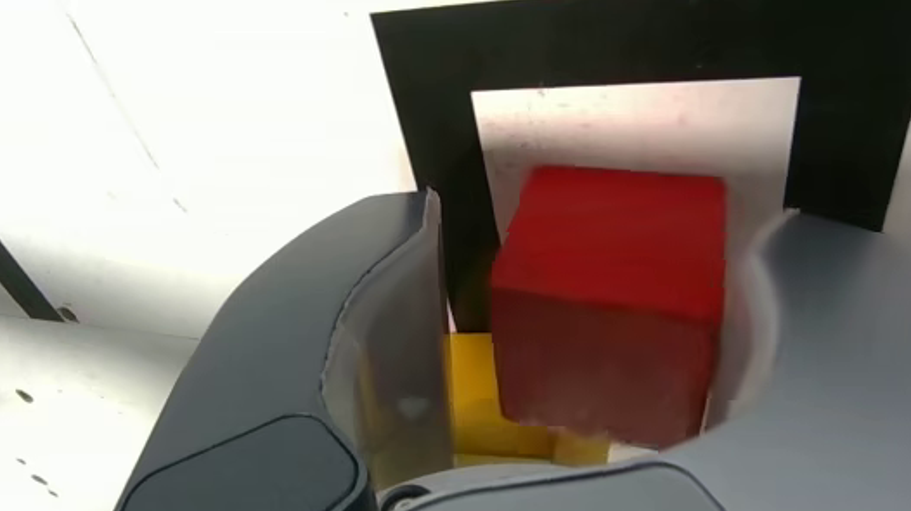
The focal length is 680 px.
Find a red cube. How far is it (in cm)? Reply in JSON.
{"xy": [607, 278], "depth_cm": 11.9}
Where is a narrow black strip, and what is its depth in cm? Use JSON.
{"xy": [26, 298], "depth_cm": 26.5}
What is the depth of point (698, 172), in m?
0.14
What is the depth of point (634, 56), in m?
0.13
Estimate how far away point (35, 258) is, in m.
0.24
